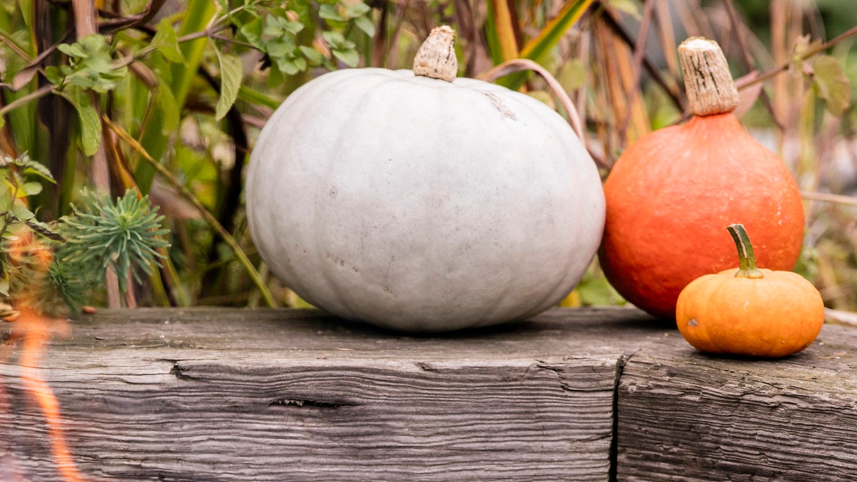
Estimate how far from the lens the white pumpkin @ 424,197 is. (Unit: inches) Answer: 56.7 inches from the camera.
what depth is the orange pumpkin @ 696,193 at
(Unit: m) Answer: Around 1.518 meters.
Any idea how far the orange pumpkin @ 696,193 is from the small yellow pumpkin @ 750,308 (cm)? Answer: I'd say 15.1 centimeters.
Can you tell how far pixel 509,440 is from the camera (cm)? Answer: Estimated at 142.5 centimeters.
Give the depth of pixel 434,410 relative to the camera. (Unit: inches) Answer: The depth is 55.7 inches.
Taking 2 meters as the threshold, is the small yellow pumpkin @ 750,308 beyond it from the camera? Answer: no
